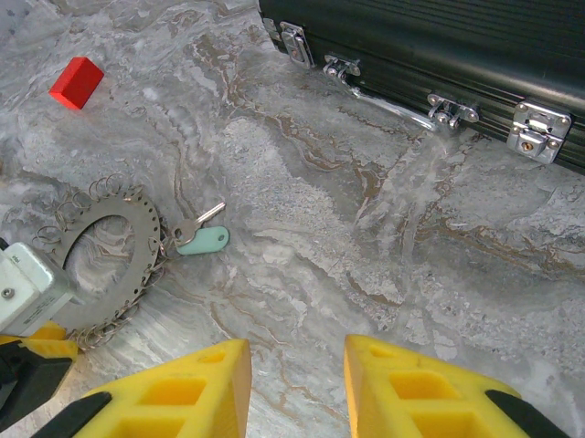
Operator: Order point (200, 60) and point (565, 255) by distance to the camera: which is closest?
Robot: point (565, 255)
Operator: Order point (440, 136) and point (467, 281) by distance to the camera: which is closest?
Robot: point (467, 281)
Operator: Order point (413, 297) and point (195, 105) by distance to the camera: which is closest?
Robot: point (413, 297)
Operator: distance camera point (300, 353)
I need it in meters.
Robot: 0.228
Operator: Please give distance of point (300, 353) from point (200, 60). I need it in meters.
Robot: 0.338
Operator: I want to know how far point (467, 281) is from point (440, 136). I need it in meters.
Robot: 0.107
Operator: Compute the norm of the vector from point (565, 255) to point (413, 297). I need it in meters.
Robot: 0.086
